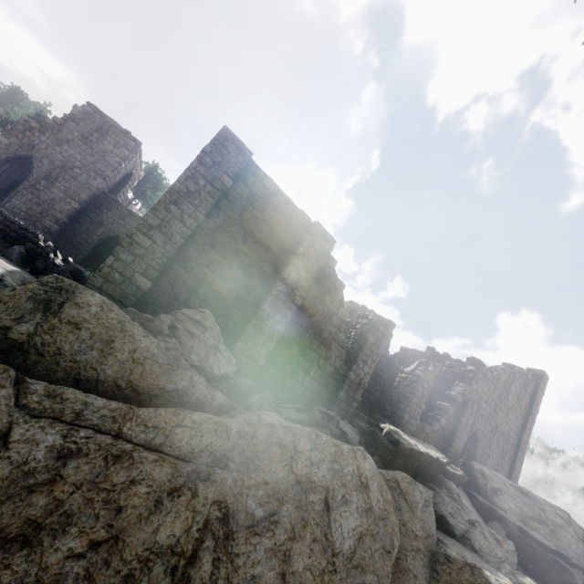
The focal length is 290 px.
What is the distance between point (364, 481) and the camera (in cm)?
714

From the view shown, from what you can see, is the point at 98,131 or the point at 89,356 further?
the point at 98,131

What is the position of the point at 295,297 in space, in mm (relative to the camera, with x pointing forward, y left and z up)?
(11320, -124, -195)

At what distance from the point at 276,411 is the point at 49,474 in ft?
22.8

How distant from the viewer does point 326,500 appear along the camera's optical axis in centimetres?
642

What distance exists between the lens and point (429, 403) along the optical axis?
2022cm

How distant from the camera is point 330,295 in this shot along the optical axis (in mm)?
12703

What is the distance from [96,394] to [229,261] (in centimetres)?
566

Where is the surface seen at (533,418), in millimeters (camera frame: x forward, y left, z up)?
(23625, -19528, -10225)

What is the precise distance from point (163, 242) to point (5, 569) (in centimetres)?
727

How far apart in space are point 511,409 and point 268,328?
879 inches

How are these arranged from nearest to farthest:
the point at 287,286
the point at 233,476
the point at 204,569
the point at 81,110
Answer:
the point at 204,569
the point at 233,476
the point at 287,286
the point at 81,110

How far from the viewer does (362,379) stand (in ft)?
44.0

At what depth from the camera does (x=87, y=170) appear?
21.0 m

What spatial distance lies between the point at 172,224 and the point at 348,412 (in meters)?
10.5

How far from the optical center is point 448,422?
698 inches

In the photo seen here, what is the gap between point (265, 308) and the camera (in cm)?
1070

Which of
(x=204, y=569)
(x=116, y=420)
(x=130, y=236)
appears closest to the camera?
(x=204, y=569)

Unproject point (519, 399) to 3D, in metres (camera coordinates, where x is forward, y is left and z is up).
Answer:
(22.89, -17.85, -8.41)

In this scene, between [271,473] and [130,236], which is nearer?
[271,473]

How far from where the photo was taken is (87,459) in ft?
15.3

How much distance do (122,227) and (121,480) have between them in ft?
73.3

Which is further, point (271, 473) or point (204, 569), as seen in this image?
point (271, 473)
